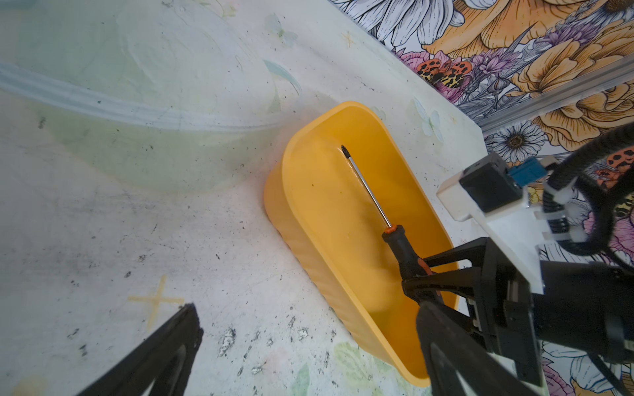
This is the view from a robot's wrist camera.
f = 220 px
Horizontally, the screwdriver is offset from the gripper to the right.
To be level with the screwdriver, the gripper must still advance 11.7 centimeters.
